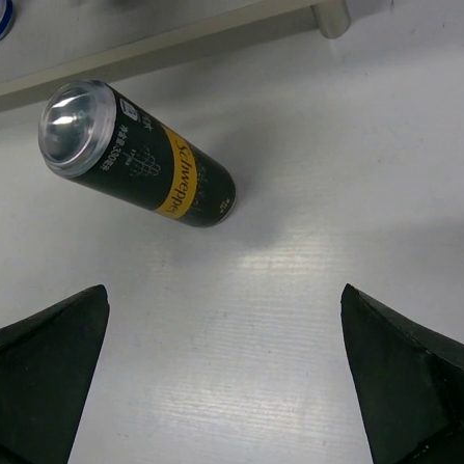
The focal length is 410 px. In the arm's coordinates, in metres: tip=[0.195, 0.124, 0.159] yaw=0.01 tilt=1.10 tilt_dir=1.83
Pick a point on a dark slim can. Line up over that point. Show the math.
Dark slim can: pixel (100, 142)
Spot straight below the gripper: (326, 307)
Gap right in the image ≈ -0.077 m
Gap up in the image ≈ 0.079 m
Image right, in the arm's axes = (cos(yaw), sin(yaw)) = (cos(0.01), sin(0.01)) = (1.000, 0.010)
Image up, in the arm's axes = (-sin(yaw), cos(yaw)) = (-0.010, 1.000)
Move = gap right × image right + gap up × image up = -0.077 × (1.000, 0.010) + 0.079 × (-0.010, 1.000) = (-0.078, 0.078) m
New position = tip + move = (0.195, 0.124) + (-0.078, 0.078) = (0.117, 0.202) m
Distance to move = √((-0.078)² + 0.078²) = 0.110 m
Lined up before the move (within 0.02 m)? 0.110 ≥ 0.02, so no
